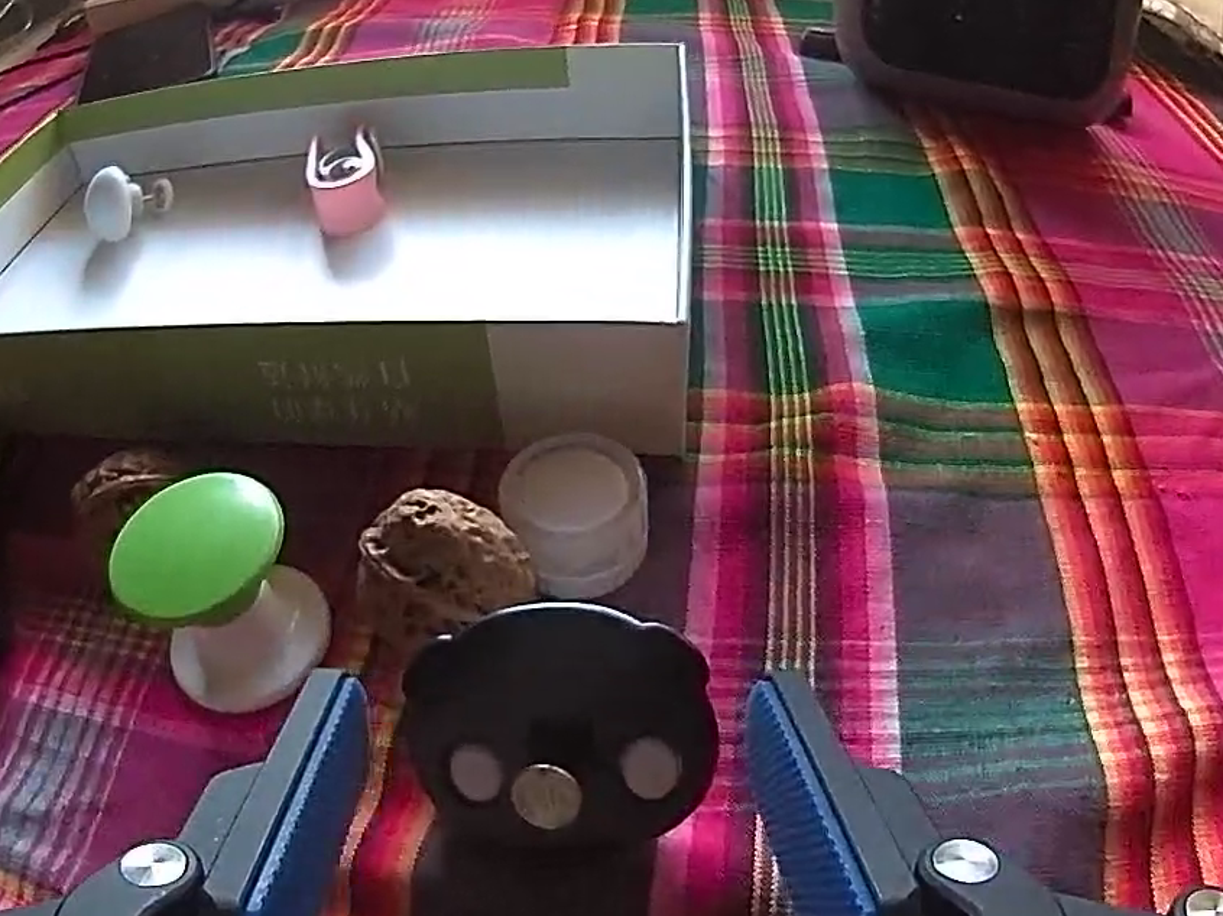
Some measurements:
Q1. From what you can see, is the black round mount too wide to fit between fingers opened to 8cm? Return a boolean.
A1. False

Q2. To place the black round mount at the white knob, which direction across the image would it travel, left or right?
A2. Left

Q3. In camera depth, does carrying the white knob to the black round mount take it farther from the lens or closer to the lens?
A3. Closer

